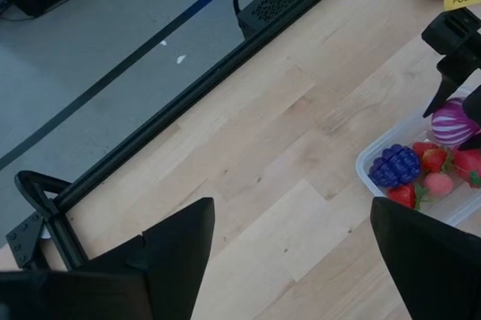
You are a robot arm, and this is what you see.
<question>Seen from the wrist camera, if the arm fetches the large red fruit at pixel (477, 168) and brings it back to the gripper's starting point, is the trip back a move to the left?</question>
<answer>yes</answer>
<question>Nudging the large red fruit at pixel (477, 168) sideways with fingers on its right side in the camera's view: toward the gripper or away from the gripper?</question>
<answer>toward the gripper</answer>
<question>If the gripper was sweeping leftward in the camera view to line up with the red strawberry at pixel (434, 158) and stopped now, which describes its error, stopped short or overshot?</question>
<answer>overshot</answer>
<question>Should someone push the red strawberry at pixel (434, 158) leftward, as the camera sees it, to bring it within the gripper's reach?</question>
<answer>yes</answer>
